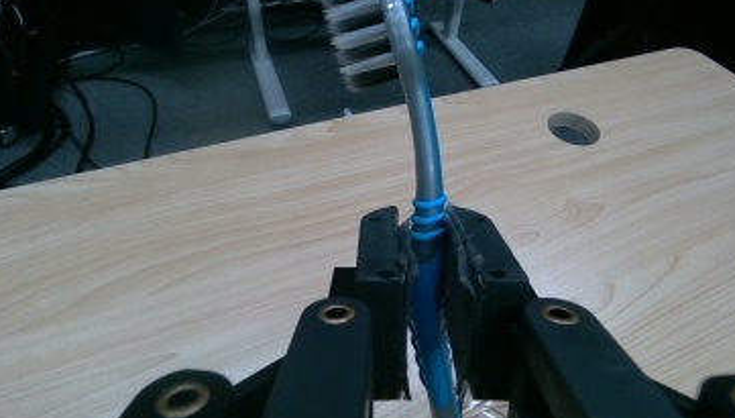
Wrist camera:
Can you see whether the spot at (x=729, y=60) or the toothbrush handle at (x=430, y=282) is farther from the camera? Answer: the spot at (x=729, y=60)
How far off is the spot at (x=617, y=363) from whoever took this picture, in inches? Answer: approx. 2.3 in
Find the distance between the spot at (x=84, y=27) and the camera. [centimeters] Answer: approx. 156.6 cm
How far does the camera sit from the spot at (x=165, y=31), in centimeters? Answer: approx. 150.7 cm
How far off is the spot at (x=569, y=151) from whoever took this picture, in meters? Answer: approx. 0.394 m
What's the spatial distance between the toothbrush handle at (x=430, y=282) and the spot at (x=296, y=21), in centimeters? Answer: approx. 190.7 cm
